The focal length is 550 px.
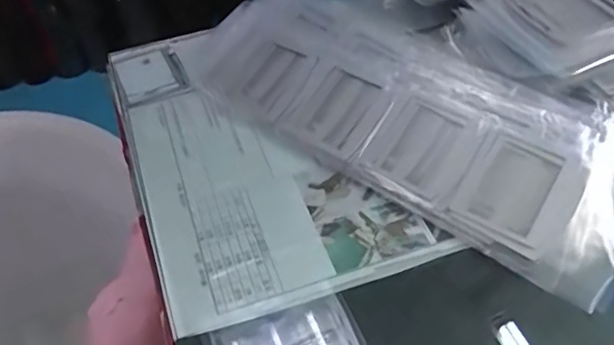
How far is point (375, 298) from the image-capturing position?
1.122 ft

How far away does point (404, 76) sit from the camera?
1.411ft

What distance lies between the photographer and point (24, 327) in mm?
825

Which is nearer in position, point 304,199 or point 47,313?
point 304,199

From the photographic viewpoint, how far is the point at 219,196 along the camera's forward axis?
393 mm

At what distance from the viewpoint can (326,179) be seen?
0.404 meters

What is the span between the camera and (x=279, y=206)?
386 mm

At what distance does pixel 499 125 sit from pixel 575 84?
72 mm

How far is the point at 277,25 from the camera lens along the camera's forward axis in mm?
482

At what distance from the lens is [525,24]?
1.370 feet

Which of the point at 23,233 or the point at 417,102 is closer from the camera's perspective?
the point at 417,102

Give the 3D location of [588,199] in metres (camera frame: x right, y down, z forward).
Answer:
(0.175, 0.017, 0.354)

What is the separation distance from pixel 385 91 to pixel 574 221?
6.16 inches

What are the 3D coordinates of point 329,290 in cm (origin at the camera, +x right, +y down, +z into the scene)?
(1.4, 7.3, 34.3)

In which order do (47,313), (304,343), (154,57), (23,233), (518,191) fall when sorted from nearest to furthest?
1. (304,343)
2. (518,191)
3. (154,57)
4. (23,233)
5. (47,313)

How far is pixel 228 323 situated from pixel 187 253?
56mm

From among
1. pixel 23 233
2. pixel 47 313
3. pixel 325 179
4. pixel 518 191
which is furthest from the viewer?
pixel 47 313

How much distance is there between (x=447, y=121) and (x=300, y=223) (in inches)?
5.07

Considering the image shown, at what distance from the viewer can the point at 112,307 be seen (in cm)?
56.3

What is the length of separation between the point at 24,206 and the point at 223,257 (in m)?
0.507

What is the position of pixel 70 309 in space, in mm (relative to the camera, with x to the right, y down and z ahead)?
(-368, 214, 850)

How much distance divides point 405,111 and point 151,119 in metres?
0.202

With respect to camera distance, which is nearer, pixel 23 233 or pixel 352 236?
pixel 352 236
